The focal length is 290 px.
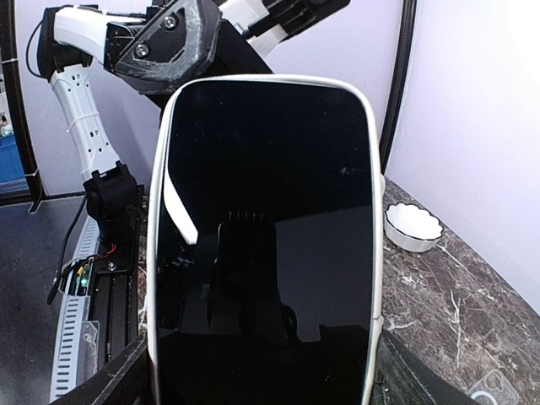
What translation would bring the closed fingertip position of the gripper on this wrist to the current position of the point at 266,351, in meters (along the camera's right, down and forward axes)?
(0.001, -0.008, -0.015)

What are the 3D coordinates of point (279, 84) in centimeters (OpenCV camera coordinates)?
(0.6, -4.0, 9.1)

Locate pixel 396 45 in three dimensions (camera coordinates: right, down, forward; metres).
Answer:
(0.398, -0.469, 0.707)

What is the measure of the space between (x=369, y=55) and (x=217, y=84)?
78.3 centimetres

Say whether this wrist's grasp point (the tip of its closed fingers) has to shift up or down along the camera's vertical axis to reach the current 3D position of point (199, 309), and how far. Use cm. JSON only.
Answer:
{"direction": "up", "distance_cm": 2.1}

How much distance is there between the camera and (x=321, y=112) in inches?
3.57

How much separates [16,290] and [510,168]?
3.294 ft

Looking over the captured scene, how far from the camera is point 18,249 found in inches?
17.36

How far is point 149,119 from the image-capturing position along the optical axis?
62.3cm

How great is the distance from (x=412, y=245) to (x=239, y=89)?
54.9cm

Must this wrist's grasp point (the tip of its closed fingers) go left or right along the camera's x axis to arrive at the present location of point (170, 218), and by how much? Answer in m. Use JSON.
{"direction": "left", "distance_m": 0.028}

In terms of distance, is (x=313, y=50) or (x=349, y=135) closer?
(x=349, y=135)

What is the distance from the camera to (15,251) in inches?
17.16

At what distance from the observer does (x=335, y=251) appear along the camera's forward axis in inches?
3.35

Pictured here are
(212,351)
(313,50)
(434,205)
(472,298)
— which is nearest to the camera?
(212,351)

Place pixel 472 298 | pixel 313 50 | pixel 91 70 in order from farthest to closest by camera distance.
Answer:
pixel 313 50
pixel 91 70
pixel 472 298

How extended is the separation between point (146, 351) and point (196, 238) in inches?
1.66

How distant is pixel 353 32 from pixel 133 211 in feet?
2.322

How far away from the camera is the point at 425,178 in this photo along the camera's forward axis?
727 millimetres

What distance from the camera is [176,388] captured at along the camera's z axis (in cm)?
7.4

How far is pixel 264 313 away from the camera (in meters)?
0.081

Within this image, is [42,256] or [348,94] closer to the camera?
[348,94]

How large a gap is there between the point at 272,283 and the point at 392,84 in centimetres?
87.3

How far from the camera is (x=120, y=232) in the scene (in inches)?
18.91

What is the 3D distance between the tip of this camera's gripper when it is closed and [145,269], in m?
0.420

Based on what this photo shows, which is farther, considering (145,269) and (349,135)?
(145,269)

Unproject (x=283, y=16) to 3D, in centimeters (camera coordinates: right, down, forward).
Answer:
(1.3, -11.8, 15.6)
